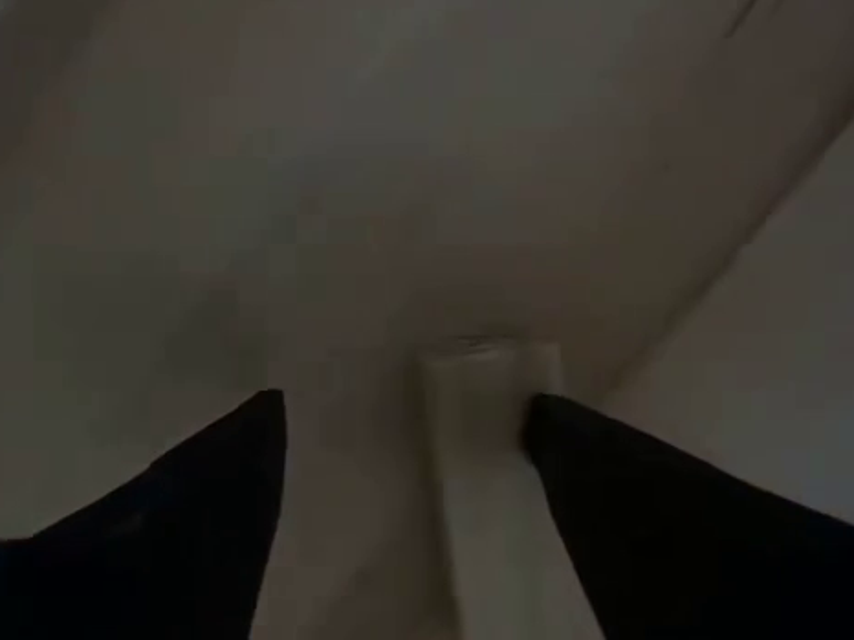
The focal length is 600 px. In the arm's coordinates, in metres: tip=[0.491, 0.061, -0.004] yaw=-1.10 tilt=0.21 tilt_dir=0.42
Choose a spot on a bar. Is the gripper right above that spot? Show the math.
Bar: at (482, 475)
Where the gripper would land: (414, 414)
Gap right in the image ~ 0.012 m
Gap up in the image ~ -0.009 m
Image right, in the arm's axes = (cos(yaw), sin(yaw)) = (cos(-1.10), sin(-1.10)) = (0.454, -0.891)
Image up, in the arm's axes = (-sin(yaw), cos(yaw)) = (0.891, 0.454)
Move = gap right * image right + gap up * image up = 0.012 * (0.454, -0.891) + (-0.009) * (0.891, 0.454) = (-0.003, -0.015) m
Goal = tip + move = (0.491, 0.061) + (-0.003, -0.015) = (0.488, 0.046) m
Length of the move = sqrt((-0.003)**2 + (-0.015)**2) = 0.015 m
Lined up (within 0.02 m)? 0.015 < 0.02, so yes
